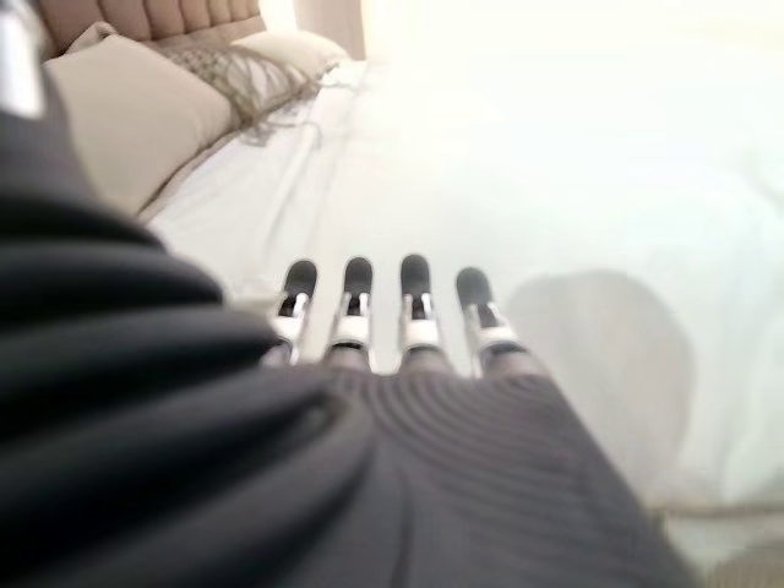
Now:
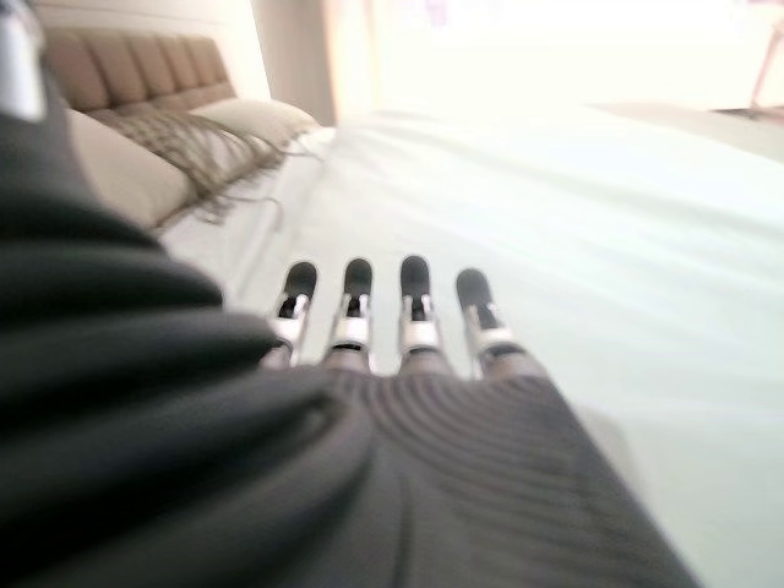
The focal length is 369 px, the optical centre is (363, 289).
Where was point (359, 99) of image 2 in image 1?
[391, 37]
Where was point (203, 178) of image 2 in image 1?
[246, 104]
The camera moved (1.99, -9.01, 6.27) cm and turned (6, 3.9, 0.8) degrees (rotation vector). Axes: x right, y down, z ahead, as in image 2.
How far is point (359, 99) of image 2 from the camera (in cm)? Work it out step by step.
Same point in image 1: (391, 37)
Lens distortion: small
Corrected for the turn = (391, 37) rotated by (-6, -3.9, -0.8) degrees = (362, 90)
Disparity in y = 90 - 99 = -9 px, too small to triangulate
Depth by eye ≈ 283.8 cm
